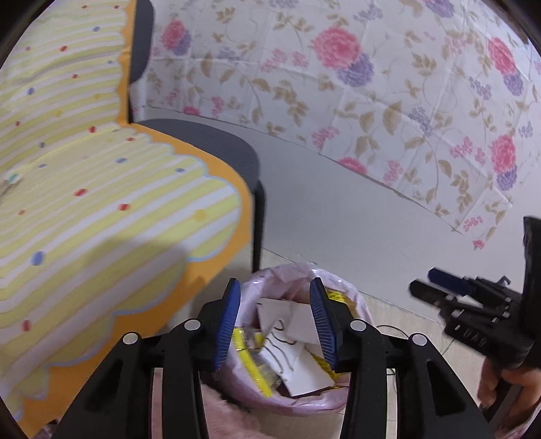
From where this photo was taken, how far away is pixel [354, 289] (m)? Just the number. 0.380
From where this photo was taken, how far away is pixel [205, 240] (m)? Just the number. 0.183
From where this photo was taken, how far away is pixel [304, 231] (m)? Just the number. 0.664
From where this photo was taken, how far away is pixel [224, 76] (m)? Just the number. 0.475
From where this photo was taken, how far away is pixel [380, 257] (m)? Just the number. 0.597
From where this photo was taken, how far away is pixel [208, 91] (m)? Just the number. 0.514
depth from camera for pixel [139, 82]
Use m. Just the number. 0.539
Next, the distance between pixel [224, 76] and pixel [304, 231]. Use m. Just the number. 0.520
